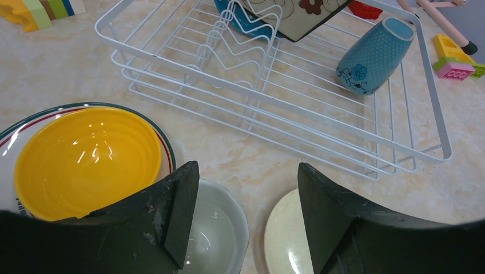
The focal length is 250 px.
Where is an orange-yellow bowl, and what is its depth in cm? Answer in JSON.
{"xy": [86, 162], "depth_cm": 25.2}
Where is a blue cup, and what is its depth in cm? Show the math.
Location: (374, 54)
Opposite edges: (358, 40), (393, 71)
Apparent size = sqrt((393 - 358)**2 + (71 - 40)**2) = 47 px
Actual size ~ 7.2 cm
Distance = focal length * actual size / apparent size = 250 * 7.2 / 47 = 38.3 cm
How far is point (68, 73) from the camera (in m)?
0.35
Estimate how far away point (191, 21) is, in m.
0.47
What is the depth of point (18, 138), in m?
0.26
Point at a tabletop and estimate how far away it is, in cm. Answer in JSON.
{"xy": [57, 68], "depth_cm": 35.0}
